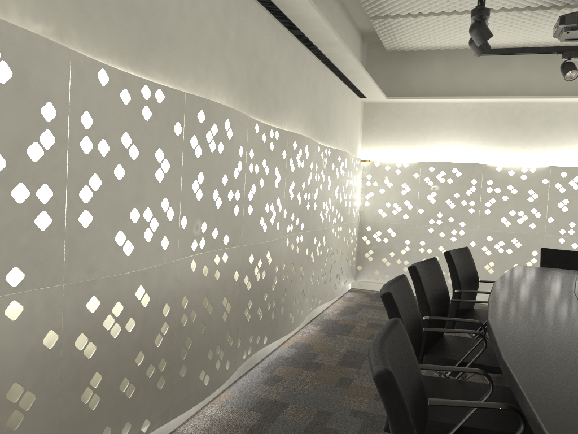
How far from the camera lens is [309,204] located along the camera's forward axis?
360cm

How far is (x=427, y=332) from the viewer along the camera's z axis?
218 centimetres

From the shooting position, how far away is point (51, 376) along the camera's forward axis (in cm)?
139

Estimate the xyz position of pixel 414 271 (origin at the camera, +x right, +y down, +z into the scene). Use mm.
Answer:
(551, 239, 2196)

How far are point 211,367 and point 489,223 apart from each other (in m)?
3.55

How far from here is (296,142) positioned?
125 inches

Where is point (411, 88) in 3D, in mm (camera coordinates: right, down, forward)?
(1281, -1346, 5247)

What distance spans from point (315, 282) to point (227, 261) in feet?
5.25

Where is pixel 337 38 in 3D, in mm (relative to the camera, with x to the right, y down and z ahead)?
(305, -1127, 3167)

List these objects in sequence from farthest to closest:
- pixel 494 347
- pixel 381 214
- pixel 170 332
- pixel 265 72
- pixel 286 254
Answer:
pixel 381 214
pixel 286 254
pixel 265 72
pixel 170 332
pixel 494 347

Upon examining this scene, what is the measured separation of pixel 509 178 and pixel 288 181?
276cm

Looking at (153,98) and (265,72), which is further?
(265,72)

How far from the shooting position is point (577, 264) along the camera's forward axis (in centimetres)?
335

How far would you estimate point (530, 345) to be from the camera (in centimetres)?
143

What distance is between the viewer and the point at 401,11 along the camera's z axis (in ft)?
12.9

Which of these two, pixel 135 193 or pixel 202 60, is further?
pixel 202 60

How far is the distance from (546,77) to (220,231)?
158 inches

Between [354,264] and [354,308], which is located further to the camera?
[354,264]

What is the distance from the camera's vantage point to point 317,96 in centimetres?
378

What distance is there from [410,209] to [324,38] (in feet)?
8.10

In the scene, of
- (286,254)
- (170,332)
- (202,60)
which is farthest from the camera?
(286,254)

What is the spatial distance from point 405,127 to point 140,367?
13.7 feet

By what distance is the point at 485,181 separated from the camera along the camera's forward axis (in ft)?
16.1
